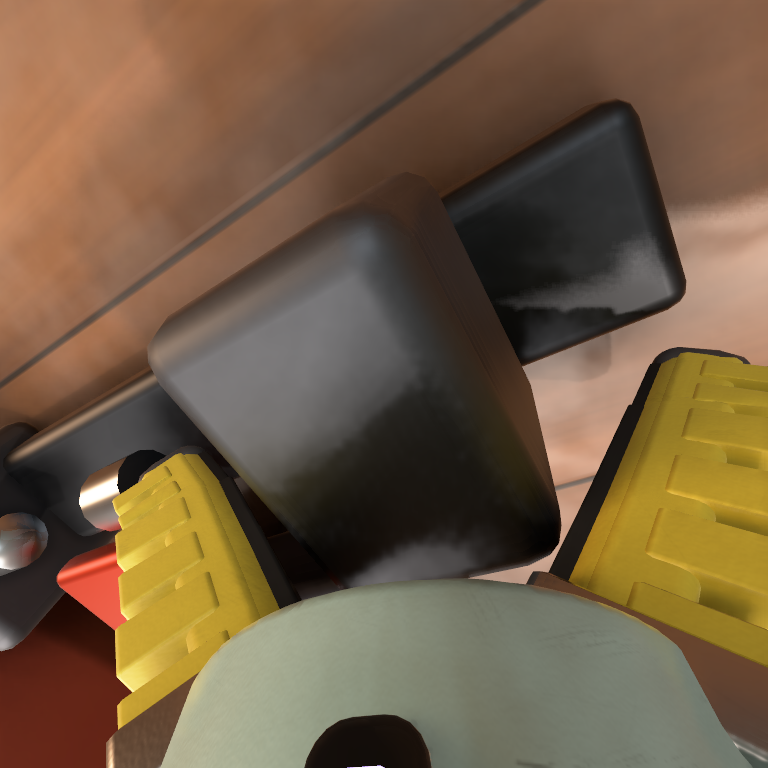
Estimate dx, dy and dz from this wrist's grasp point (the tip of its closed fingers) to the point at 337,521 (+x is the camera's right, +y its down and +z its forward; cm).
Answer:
(-1.9, 0.7, -4.0)

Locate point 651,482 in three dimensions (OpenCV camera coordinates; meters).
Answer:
(0.042, 0.015, 0.068)

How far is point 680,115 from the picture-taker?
10.3 centimetres

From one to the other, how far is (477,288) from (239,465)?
0.060 m

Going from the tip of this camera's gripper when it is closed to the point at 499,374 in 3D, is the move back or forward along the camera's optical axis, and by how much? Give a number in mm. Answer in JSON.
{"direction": "back", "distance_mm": 42}

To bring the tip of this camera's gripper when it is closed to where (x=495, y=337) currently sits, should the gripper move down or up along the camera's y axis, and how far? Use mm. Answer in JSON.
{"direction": "up", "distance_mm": 27}

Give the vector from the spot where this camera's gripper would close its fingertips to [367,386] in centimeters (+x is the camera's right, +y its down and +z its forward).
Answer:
(-1.3, -1.7, -5.5)

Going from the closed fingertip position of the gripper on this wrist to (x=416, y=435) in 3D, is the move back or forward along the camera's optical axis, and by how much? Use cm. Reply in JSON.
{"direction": "back", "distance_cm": 5.2}

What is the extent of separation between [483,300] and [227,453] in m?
0.060

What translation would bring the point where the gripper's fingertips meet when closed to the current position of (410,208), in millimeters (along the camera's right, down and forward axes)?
(-6, -43, -52)

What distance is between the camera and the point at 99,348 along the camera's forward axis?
169mm

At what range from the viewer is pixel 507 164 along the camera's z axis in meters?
0.095

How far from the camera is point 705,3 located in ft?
0.305

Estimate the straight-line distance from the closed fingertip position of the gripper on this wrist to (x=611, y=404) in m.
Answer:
0.072

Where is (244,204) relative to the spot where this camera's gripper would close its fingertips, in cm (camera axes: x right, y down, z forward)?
(-5.3, -7.2, 1.5)

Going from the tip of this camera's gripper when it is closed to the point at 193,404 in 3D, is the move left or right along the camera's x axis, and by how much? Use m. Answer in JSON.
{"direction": "left", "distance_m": 0.041}

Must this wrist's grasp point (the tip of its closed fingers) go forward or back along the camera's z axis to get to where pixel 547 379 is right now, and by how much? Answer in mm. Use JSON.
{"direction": "forward", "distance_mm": 27}

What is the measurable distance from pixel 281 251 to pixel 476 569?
0.063 m

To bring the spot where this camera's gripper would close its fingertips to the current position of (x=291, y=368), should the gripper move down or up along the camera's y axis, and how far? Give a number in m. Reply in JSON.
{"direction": "up", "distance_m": 0.019}

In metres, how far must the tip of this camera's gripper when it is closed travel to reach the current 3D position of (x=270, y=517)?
0.117
